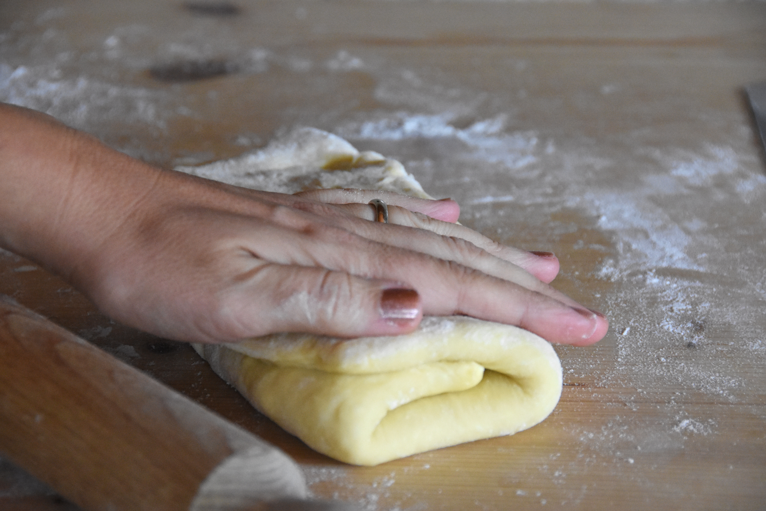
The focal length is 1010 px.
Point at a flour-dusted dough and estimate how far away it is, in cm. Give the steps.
Pixel: (381, 370)
Edge pixels: (212, 165), (469, 440)
Apparent span = √((469 − 212)² + (440 − 165)²) = 376 px
Actual span ≈ 14.5 cm
Depth = focal length × actual span ÷ apparent span = 1010 × 14.5 ÷ 376 = 38.9 cm
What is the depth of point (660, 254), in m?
0.527
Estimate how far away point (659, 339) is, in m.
0.459
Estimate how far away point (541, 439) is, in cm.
40.1
